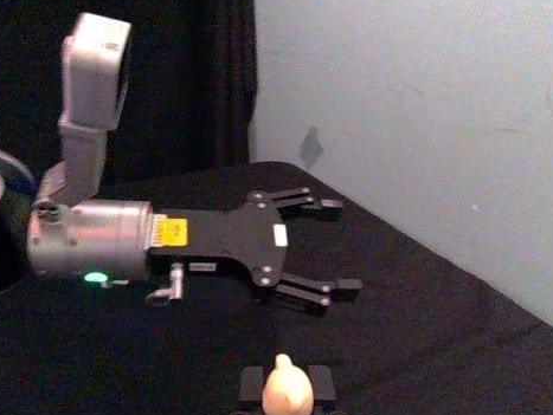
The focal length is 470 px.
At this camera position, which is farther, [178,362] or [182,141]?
[182,141]

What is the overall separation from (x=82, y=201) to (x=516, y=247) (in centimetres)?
42.6

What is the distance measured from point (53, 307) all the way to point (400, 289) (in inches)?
14.26

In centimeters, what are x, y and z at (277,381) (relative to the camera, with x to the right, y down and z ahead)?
(0.0, 5.3, 13.8)

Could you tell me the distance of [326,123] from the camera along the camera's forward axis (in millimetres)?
750

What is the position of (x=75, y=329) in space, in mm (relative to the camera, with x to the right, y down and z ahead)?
(-188, 114, 424)

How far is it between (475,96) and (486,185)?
0.095 metres

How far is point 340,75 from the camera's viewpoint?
0.698 metres

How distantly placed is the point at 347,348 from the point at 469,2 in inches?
14.51

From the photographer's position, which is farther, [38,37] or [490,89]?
[38,37]

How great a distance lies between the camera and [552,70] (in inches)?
16.85

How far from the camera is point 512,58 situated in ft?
1.509

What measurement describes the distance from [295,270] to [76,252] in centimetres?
29.0

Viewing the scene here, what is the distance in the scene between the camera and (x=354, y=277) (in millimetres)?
528

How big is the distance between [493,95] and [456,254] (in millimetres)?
188

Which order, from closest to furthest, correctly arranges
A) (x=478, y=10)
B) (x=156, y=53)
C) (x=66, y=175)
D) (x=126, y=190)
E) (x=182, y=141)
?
(x=66, y=175) → (x=478, y=10) → (x=126, y=190) → (x=156, y=53) → (x=182, y=141)

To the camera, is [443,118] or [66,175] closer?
[66,175]

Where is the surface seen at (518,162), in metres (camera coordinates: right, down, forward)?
(0.241, -0.044, 0.473)

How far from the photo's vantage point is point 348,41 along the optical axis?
0.665 metres

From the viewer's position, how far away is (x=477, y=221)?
528mm

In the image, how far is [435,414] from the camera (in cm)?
35.5

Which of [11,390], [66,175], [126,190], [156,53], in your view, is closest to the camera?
[66,175]

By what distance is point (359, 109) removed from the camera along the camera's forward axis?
0.674 metres
